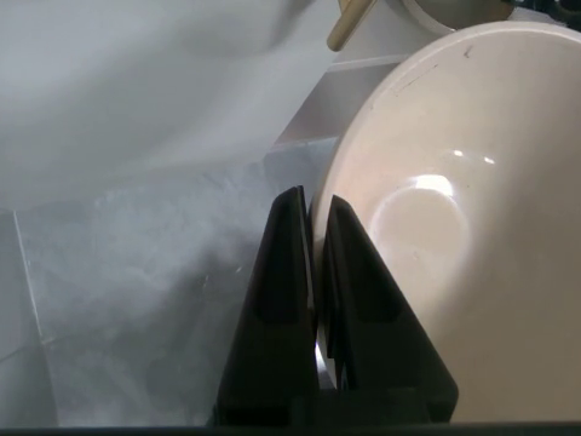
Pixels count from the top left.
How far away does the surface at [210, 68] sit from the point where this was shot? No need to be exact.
Approximately 291 mm.
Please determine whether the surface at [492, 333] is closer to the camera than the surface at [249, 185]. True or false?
True.
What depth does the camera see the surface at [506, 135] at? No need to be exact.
Approximately 152 mm.
